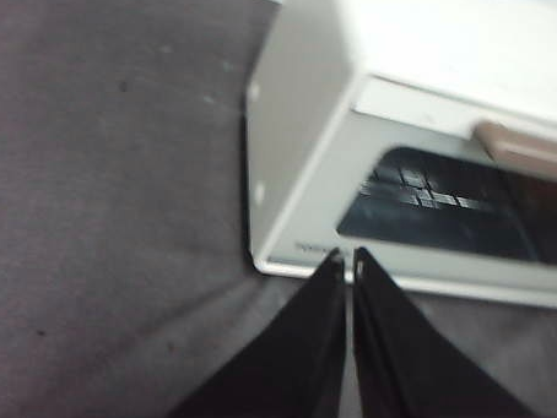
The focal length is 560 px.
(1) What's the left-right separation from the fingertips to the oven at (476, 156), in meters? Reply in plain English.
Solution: The left/right displacement of the oven at (476, 156) relative to the tool tip is 0.076 m right.
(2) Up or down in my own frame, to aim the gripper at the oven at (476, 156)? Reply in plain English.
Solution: In the end effector's frame, the vertical direction toward the oven at (476, 156) is down.
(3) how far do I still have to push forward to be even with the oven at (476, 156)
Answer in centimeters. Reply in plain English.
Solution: The along-axis distance from the fingertips to the oven at (476, 156) works out to 19.5 cm.
